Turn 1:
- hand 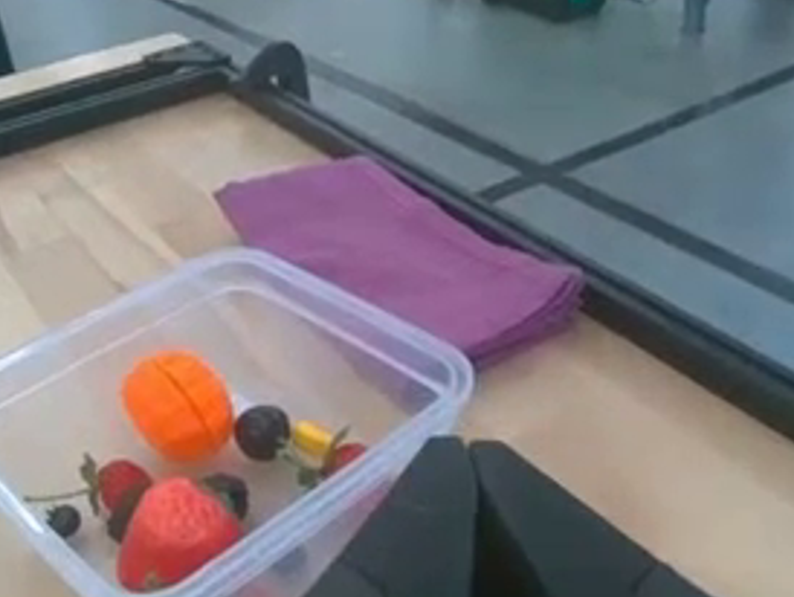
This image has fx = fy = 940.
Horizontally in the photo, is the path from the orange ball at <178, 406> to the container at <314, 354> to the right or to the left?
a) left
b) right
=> b
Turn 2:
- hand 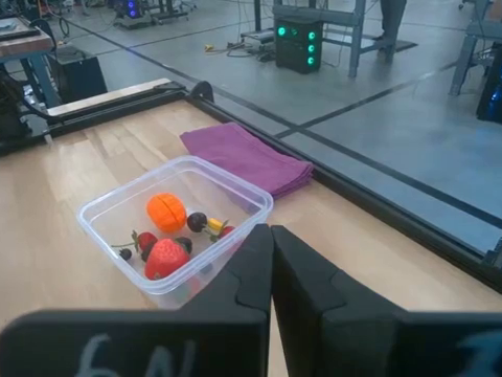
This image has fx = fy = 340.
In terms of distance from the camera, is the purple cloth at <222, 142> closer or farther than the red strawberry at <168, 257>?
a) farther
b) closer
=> a
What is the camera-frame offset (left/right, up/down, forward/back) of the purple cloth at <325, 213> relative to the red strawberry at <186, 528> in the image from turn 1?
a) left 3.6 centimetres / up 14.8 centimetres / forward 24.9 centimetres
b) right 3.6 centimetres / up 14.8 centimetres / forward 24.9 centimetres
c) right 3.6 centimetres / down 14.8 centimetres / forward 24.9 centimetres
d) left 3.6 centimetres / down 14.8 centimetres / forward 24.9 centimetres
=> b
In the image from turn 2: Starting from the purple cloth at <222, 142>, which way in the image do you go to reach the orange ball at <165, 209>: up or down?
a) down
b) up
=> a
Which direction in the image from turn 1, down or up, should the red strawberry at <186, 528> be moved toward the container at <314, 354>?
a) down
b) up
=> b
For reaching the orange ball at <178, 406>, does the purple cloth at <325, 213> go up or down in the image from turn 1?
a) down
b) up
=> a
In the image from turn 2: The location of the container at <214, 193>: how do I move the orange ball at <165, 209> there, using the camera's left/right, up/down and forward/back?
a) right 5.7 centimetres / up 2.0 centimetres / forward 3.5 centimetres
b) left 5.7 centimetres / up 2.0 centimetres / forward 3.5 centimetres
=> a
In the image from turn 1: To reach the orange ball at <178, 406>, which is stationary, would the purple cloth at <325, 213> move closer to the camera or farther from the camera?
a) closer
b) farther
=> a
